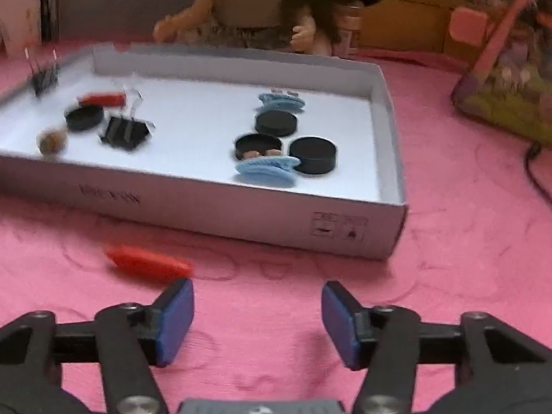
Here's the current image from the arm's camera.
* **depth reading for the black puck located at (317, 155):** 269 mm.
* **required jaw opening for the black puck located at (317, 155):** 31 mm.
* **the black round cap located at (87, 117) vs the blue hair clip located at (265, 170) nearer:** The blue hair clip.
